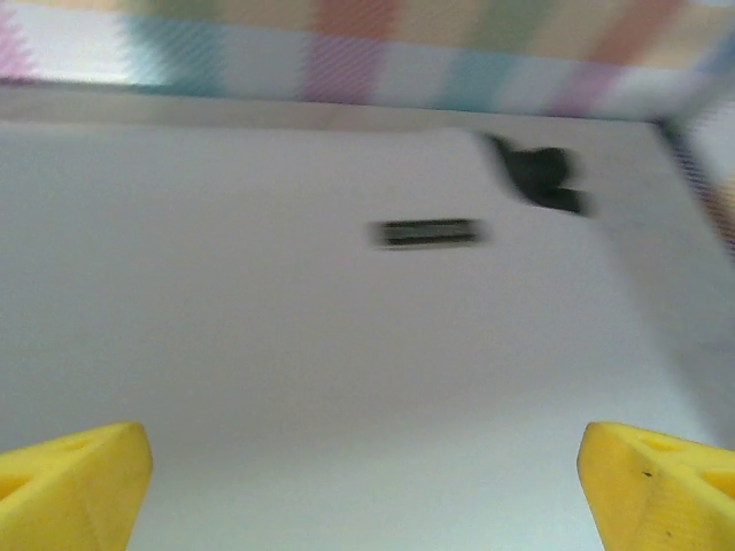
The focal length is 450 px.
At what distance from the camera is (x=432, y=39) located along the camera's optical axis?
19.33 inches

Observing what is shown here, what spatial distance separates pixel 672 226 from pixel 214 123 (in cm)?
59.3

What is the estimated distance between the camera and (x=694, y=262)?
57.9cm

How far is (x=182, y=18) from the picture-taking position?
0.414 m

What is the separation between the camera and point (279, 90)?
507mm

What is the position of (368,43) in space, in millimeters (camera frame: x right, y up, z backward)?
(8, 250, -479)

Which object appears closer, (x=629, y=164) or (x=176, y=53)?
(x=176, y=53)

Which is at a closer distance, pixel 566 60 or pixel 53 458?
pixel 53 458

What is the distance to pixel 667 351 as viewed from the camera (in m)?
0.499

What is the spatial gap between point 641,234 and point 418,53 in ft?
1.187

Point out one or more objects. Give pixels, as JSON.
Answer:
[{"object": "blurred white shell", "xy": [345, 344]}]

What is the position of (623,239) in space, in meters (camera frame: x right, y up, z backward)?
(0.329, 0.047, -0.561)

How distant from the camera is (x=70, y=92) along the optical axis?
0.440 m

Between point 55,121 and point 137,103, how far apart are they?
0.075 metres

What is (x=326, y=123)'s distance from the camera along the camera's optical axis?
0.513 metres

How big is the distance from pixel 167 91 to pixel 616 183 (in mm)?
572

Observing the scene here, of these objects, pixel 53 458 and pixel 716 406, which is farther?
pixel 716 406

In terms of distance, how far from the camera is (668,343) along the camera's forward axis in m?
0.505
